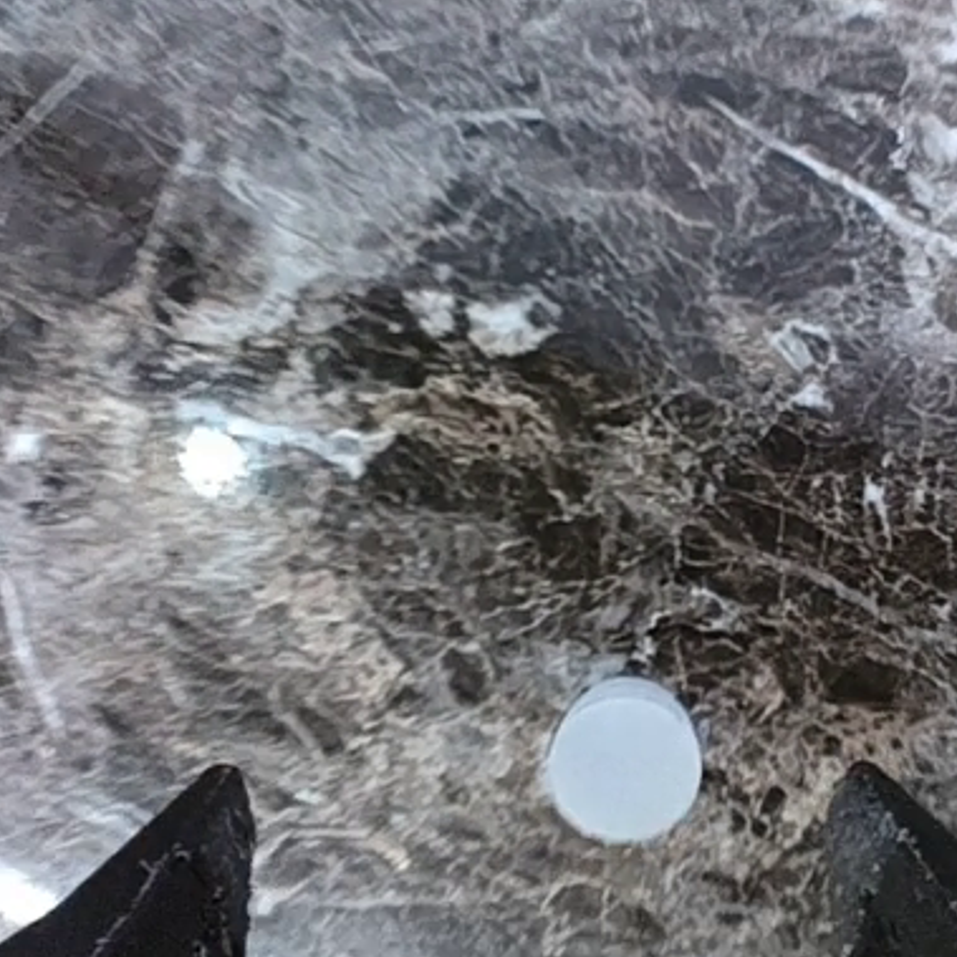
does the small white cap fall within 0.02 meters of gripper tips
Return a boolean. False
